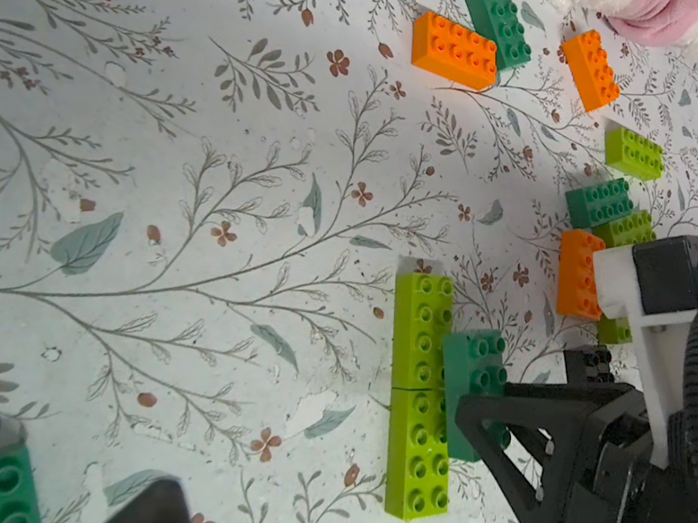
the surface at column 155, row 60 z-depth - 0.300 metres
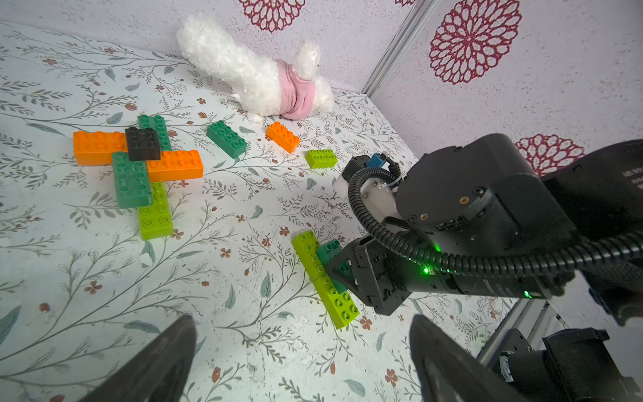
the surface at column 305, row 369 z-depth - 0.258 metres
